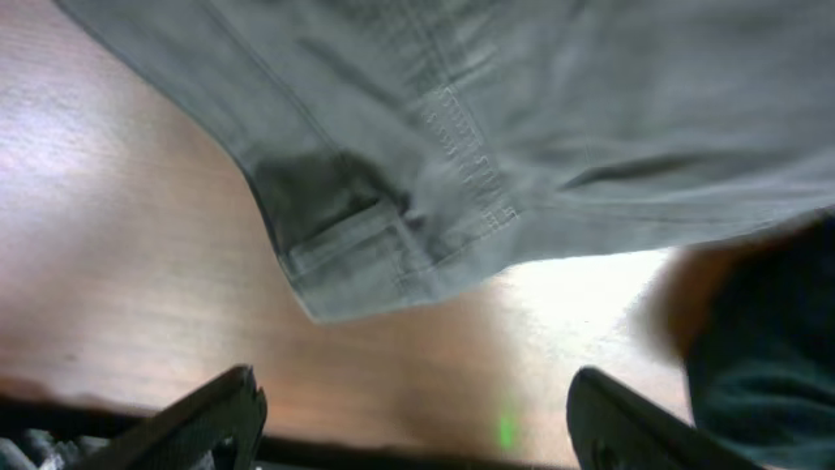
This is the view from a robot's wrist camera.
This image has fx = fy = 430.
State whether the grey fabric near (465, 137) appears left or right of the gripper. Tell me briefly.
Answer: Going by the photo, right.
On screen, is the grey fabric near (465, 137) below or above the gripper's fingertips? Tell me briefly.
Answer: In the image, the grey fabric near (465, 137) is above the gripper's fingertips.
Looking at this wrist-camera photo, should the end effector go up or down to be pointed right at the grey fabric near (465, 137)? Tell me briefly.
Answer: Move up in the image.
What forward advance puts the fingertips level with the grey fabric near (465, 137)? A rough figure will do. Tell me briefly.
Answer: Approx. 4 in.
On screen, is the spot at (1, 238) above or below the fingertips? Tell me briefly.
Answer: The spot at (1, 238) appears above the fingertips in the image.
